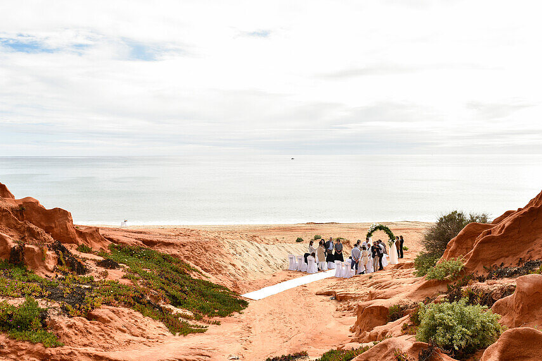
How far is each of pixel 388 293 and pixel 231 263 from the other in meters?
12.8

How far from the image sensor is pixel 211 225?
47.5m

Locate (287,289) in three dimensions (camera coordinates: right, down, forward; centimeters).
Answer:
(84, 582, 2206)

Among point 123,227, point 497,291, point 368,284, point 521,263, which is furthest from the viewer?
point 123,227

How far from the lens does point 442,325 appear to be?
7.53m

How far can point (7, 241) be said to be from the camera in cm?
1367

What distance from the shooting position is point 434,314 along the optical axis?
7.73 m

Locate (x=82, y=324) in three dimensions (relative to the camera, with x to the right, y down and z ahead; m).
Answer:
(-5.18, 3.96, 11.16)

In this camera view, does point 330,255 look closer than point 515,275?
No

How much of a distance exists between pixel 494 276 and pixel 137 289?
11.5 metres

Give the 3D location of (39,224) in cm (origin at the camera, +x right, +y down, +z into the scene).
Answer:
(-959, 181, 1666)

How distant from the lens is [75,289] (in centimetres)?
1293

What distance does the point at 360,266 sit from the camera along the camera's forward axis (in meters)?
24.3

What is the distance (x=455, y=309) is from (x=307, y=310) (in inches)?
421

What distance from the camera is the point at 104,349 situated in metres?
10.9

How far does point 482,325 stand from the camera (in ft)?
24.3

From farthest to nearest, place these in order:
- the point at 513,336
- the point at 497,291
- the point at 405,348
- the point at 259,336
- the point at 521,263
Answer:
1. the point at 259,336
2. the point at 521,263
3. the point at 497,291
4. the point at 405,348
5. the point at 513,336

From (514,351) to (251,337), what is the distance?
9746 millimetres

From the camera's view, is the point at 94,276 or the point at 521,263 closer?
the point at 521,263

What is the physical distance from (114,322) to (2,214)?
7205mm

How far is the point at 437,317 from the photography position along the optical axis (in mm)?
7628

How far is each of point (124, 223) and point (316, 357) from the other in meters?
32.2

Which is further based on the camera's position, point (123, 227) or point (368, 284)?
point (123, 227)
